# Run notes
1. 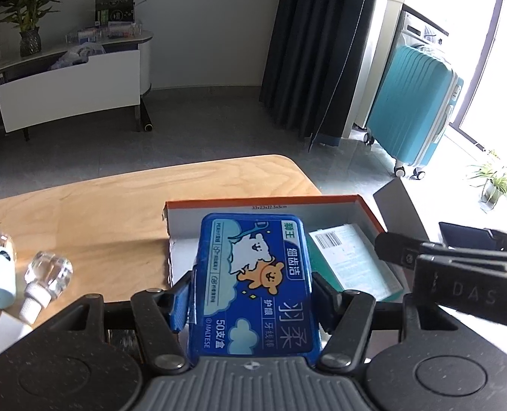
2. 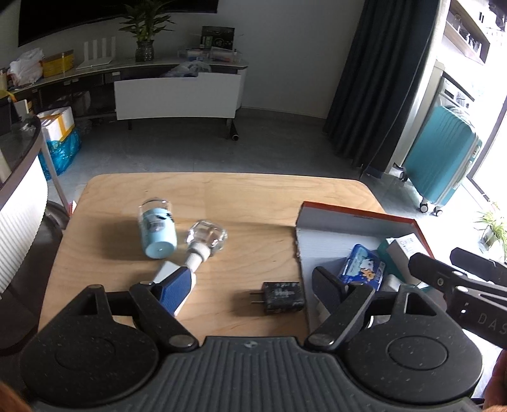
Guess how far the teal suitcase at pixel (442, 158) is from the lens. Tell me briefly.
The depth is 986 mm.
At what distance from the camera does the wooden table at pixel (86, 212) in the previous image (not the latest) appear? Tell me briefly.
That's 301 mm.
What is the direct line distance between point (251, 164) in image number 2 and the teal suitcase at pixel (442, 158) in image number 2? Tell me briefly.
That's roughly 1097 mm.
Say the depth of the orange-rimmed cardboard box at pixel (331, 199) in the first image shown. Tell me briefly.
It's about 316 mm away.
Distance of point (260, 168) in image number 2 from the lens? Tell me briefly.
That's 1139 mm.
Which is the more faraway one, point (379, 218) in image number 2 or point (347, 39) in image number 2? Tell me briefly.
It would be point (347, 39) in image number 2.
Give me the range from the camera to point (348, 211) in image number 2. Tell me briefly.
I'd say 340 mm.
